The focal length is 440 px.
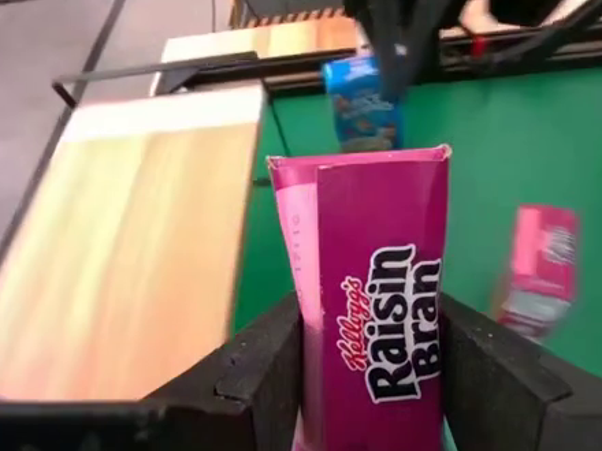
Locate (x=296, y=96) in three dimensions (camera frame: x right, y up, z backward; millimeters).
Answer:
(-6, 178, -617)

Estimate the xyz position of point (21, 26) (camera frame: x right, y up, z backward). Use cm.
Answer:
(-155.0, 110.5, -255.2)

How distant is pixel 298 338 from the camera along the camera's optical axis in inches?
3.47

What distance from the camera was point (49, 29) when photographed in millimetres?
2488

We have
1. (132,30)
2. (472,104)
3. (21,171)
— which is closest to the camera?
(472,104)

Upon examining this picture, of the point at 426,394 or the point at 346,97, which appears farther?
the point at 346,97

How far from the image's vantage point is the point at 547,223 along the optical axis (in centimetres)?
30.6

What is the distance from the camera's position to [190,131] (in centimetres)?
40.3

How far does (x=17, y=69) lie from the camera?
2.33 m

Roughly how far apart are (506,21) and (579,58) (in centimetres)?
35.0

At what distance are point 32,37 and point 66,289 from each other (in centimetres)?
269.7

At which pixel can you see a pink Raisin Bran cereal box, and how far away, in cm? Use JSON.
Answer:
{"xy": [367, 269], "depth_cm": 8.3}

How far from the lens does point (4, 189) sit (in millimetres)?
1866

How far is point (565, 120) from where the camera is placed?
504 mm

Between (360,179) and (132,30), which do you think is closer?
(360,179)

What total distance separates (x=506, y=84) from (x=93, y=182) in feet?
1.61

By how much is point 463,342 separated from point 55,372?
298 mm

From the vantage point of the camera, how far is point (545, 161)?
48.0 cm
